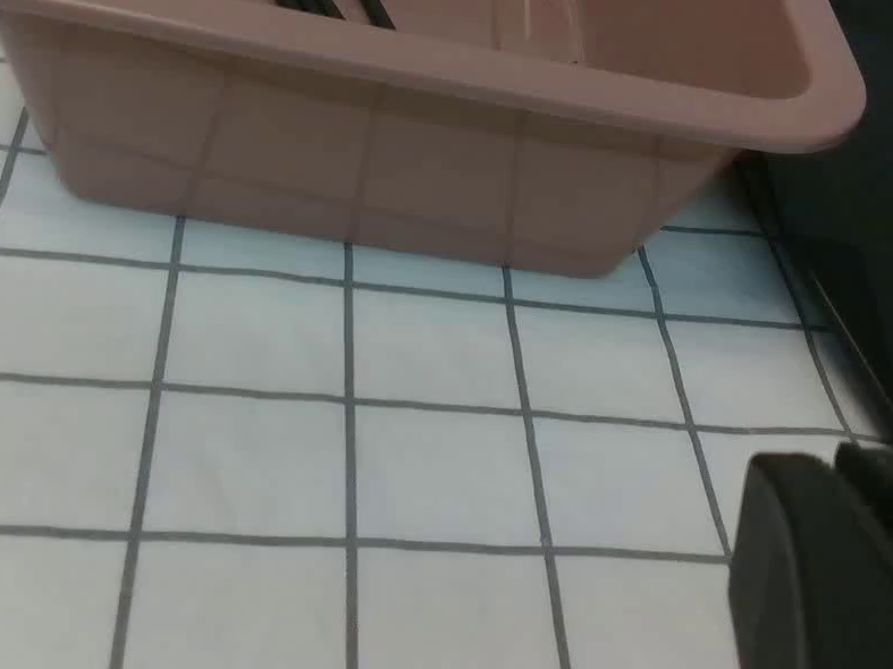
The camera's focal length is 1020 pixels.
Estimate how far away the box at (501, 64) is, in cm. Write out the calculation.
Real span ≈ 20.4 cm
Edge pixels: (10, 64), (856, 64)
Apparent span = 856 - 10 = 846 px
Depth = focal length * real span / apparent span = 1020 * 20.4 / 846 = 24.6 cm
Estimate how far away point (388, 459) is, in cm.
25.3
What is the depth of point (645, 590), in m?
0.25
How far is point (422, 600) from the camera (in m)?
0.23
